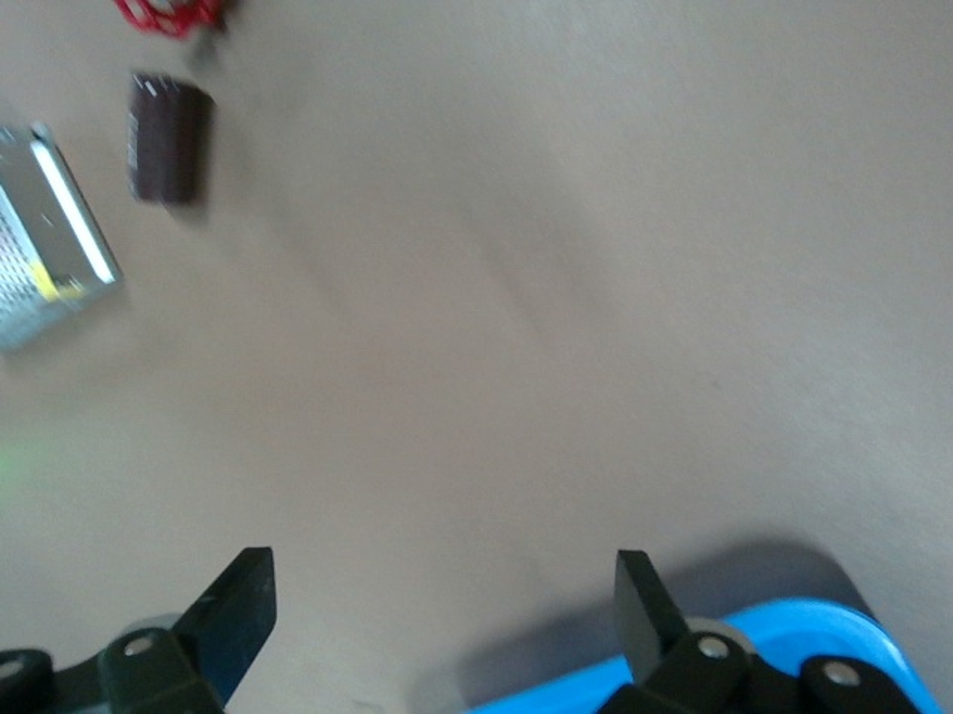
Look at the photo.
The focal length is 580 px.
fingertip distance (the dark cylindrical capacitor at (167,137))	10.3in
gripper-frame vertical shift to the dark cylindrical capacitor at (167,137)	up by 6.5in
